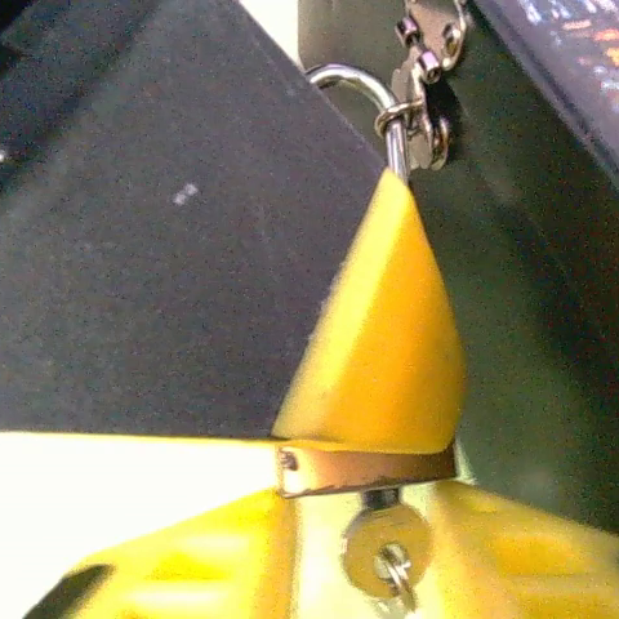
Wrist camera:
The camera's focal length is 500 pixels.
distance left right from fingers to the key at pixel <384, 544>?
Right 3 millimetres.
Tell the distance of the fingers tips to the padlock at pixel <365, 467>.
22 millimetres.
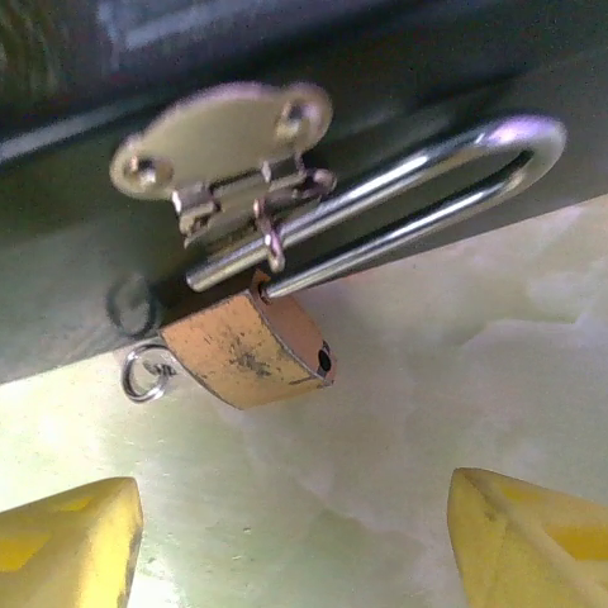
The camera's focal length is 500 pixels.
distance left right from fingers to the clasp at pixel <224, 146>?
Left 8 millimetres.
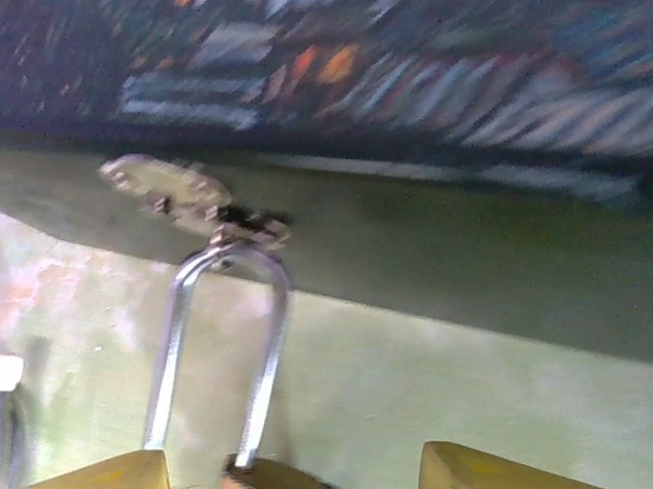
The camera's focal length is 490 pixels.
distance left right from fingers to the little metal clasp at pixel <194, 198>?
Left 16 millimetres.
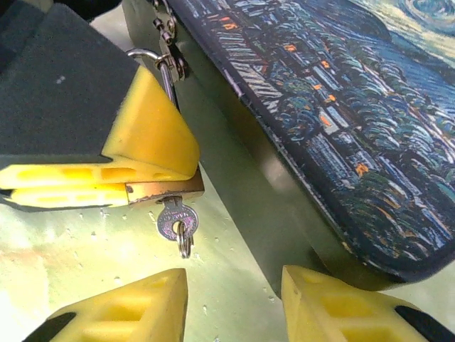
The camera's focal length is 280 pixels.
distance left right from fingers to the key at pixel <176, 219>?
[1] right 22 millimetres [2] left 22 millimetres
2
